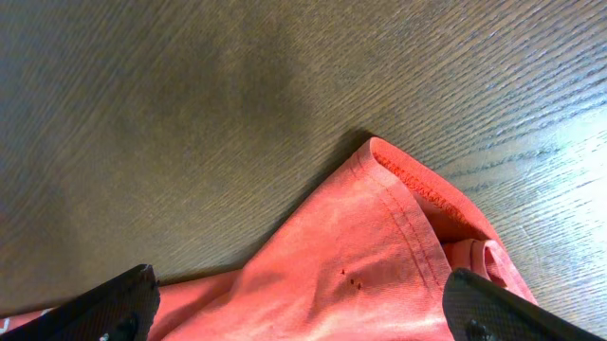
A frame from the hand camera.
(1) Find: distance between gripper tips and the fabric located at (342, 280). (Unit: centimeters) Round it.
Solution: ~10 centimetres
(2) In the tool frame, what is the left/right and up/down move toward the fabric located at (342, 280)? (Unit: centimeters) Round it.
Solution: right 3 centimetres, then down 7 centimetres
